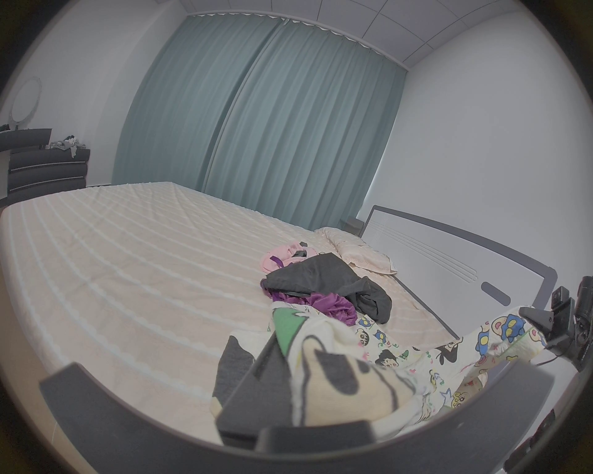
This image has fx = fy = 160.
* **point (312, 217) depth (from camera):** 1763mm
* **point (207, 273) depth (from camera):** 401mm
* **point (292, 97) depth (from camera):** 1342mm
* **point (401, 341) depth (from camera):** 396mm
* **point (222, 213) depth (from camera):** 959mm
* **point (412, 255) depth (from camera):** 863mm
